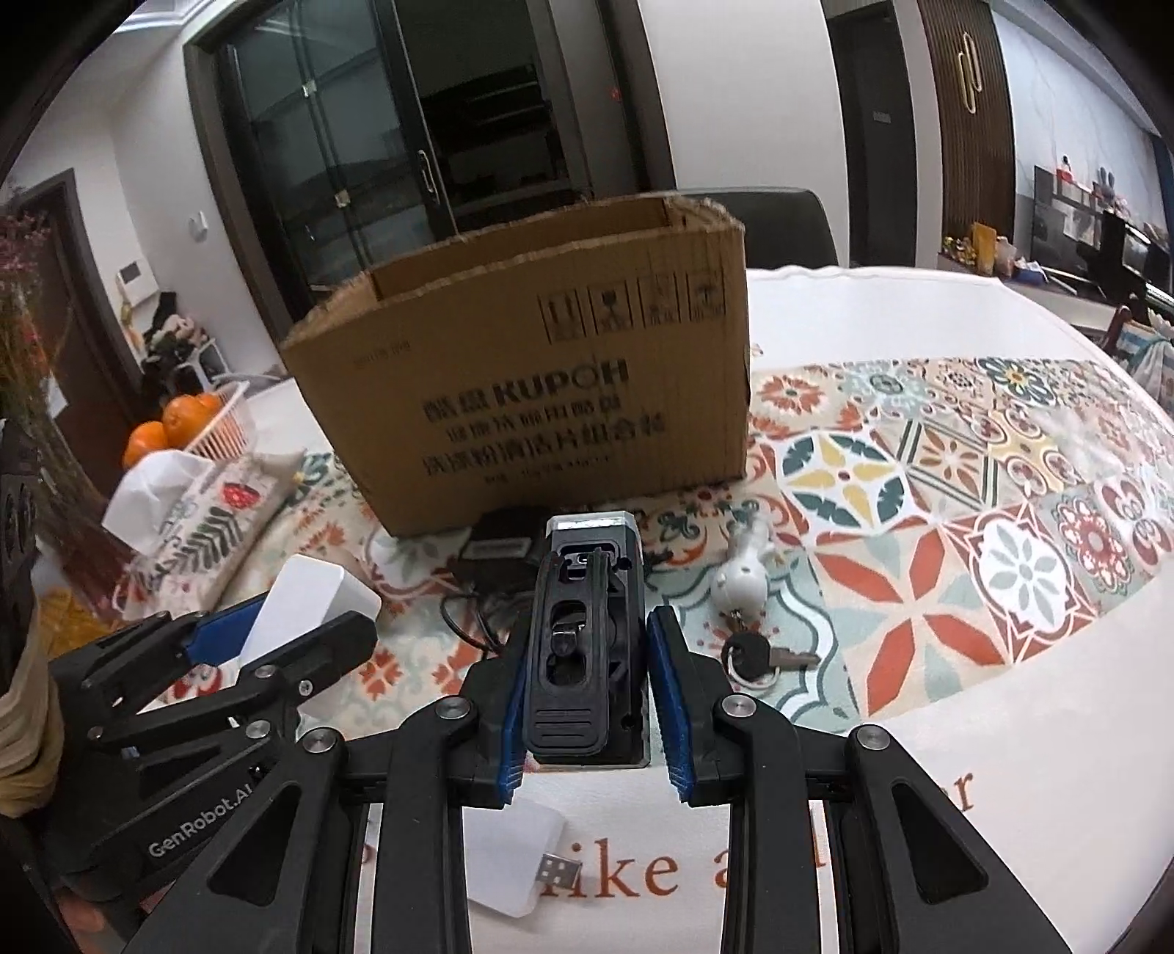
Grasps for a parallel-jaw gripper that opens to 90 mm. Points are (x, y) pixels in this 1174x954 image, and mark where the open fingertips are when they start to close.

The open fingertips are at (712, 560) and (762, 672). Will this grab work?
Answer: No

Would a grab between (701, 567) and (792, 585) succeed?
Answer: Yes

